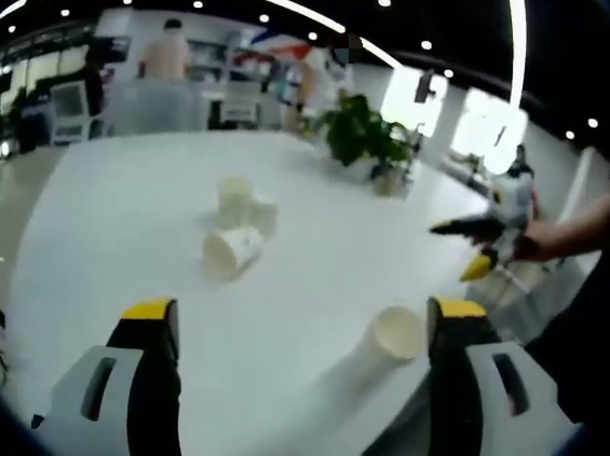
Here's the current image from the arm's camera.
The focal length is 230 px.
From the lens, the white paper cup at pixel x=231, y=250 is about 32.1 centimeters away.
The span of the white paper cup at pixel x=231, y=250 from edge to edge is 6.8 centimeters.
